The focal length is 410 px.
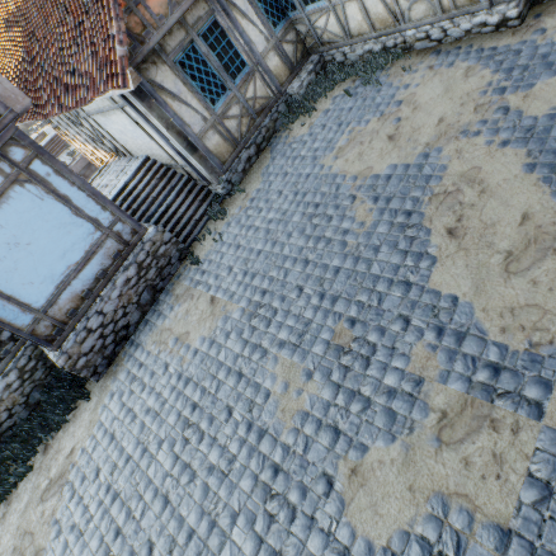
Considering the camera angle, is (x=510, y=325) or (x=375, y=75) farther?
(x=375, y=75)

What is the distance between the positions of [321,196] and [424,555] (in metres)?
5.83

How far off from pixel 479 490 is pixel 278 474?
2404mm

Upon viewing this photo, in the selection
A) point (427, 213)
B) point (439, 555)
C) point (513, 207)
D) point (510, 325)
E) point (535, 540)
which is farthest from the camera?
point (427, 213)

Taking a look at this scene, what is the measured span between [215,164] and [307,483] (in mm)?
7118

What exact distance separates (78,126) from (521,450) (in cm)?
1229

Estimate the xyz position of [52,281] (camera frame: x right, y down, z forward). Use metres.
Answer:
(-4.25, 0.04, 8.03)

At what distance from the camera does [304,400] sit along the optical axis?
561 cm

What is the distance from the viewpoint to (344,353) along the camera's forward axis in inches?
222

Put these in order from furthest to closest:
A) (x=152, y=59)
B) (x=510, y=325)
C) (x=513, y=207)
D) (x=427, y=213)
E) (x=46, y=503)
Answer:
(x=152, y=59), (x=46, y=503), (x=427, y=213), (x=513, y=207), (x=510, y=325)

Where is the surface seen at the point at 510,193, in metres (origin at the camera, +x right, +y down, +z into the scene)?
(3.26, -1.18, 5.43)

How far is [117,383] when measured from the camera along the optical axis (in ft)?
27.3

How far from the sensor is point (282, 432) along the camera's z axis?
5.55 metres

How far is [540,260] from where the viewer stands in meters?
4.71

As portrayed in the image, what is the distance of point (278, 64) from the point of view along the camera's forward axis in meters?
10.2

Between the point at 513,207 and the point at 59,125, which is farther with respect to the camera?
the point at 59,125

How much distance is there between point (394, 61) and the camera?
355 inches

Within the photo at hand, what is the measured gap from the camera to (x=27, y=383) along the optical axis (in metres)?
9.37

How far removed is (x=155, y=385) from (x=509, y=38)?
917 cm

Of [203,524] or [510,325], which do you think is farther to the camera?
[203,524]

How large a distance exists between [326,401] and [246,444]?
1.33 metres

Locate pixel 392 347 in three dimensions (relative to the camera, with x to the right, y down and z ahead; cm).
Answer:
(152, 90, 525)

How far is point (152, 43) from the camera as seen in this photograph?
758 centimetres
